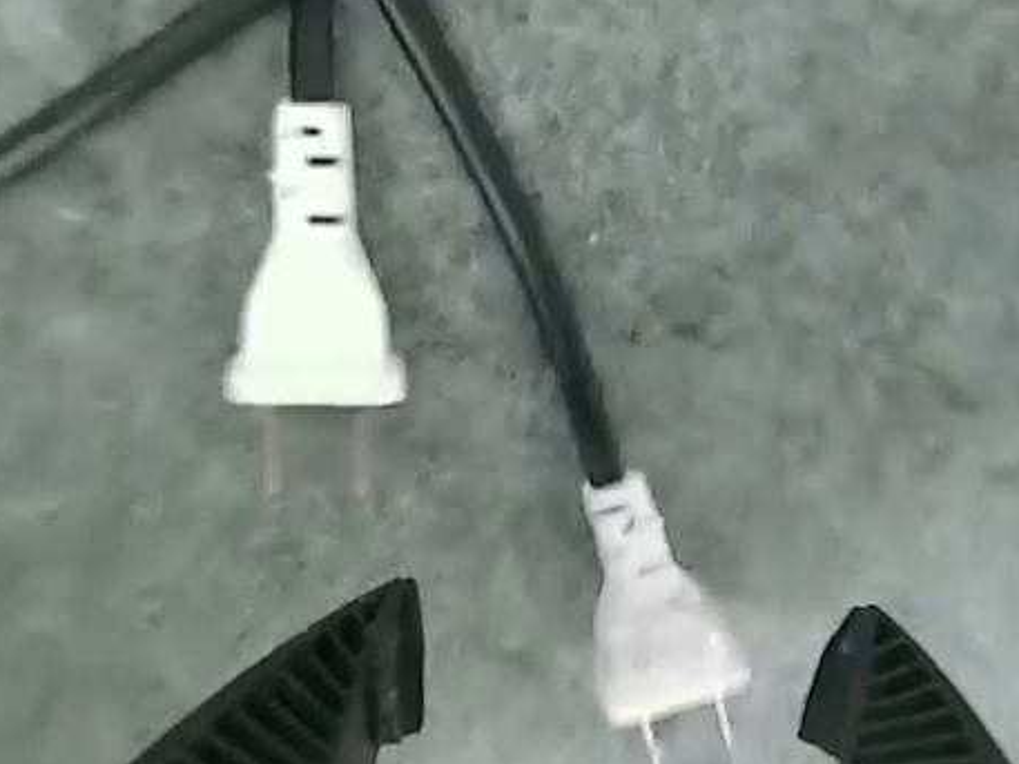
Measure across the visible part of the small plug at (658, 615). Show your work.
Physical size: about 1.9 cm
Endpoints: (597, 647), (704, 593)
Apparent size = sqrt((704 - 597)^2 + (647 - 593)^2) = 120 px
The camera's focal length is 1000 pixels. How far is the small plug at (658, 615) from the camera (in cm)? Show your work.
Depth = focal length * physical size / apparent size = 1000 * 1.9 / 120 = 15.8 cm
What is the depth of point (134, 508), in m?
0.156
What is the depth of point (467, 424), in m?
0.156
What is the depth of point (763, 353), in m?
0.156
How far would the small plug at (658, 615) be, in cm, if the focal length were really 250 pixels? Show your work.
Depth = focal length * physical size / apparent size = 250 * 1.9 / 120 = 4.0 cm
